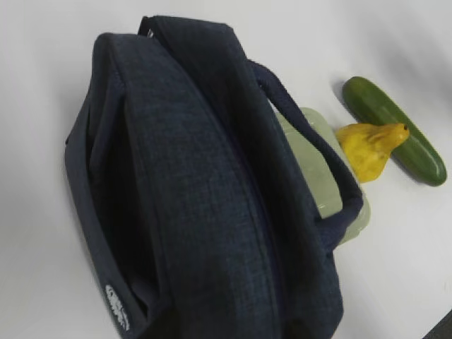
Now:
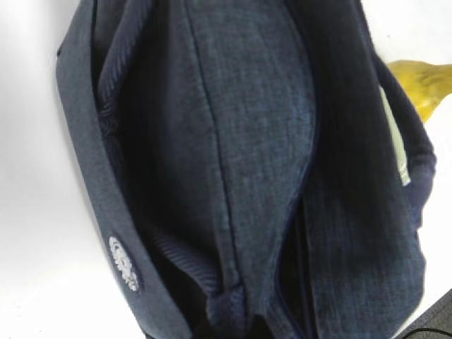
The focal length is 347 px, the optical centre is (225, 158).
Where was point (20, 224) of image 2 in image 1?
[32, 277]
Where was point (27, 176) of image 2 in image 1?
[39, 235]
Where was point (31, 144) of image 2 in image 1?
[43, 208]
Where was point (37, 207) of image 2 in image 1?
[47, 262]
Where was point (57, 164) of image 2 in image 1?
[64, 224]
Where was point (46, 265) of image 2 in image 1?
[53, 314]
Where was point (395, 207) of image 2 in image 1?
[313, 230]
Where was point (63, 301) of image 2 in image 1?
out of view
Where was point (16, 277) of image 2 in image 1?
[27, 325]
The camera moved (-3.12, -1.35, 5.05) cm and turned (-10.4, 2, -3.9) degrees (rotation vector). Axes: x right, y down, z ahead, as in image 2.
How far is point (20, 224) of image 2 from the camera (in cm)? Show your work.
Same point in image 1: (32, 277)
Lens distortion: small
With the camera's turn undone = (32, 277) rotated by (10.4, -2, 3.9) degrees = (19, 198)
Disparity in y = 198 − 224 = -26 px
Pixels from centre = 198 − 158 = 40 px
Depth = (focal length × move down − pixels from centre × move ahead) ÷ disparity = (347 × (-1.35) − 40 × 5.05) ÷ (-26) = (-468.45 − 202) ÷ (-26) = -670.45 ÷ (-26) = 25.8 cm
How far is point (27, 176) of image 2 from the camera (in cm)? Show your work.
Same point in image 1: (39, 235)
Lens distortion: small
With the camera's turn undone = (39, 235) rotated by (10.4, -2, 3.9) degrees = (24, 159)
Disparity in y = 159 − 176 = -17 px
Pixels from centre = 159 − 158 = 1 px
Depth = (focal length × move down − pixels from centre × move ahead) ÷ disparity = (347 × (-1.35) − 1 × 5.05) ÷ (-17) = (-468.45 − 5.05) ÷ (-17) = -473.5 ÷ (-17) = 27.9 cm
